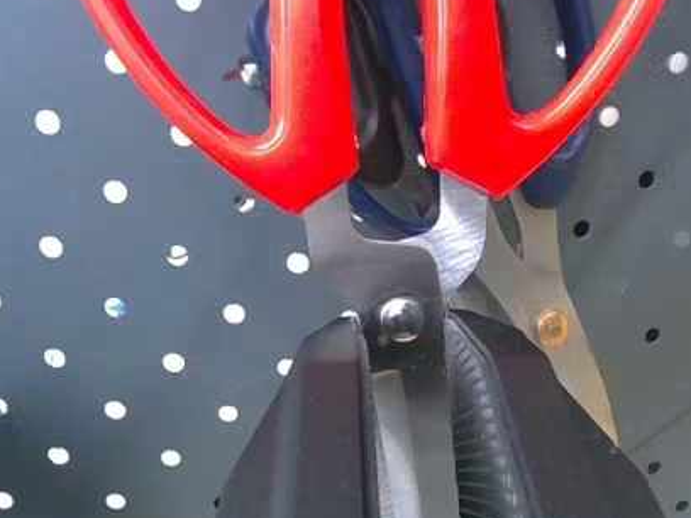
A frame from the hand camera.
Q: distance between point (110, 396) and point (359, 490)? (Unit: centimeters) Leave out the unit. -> 15.2
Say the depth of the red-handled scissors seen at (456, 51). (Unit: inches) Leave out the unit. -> 3.2
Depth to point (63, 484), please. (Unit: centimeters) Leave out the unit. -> 20.4
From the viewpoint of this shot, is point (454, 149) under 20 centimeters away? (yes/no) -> yes
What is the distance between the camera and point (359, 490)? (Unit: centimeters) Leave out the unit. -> 6.2
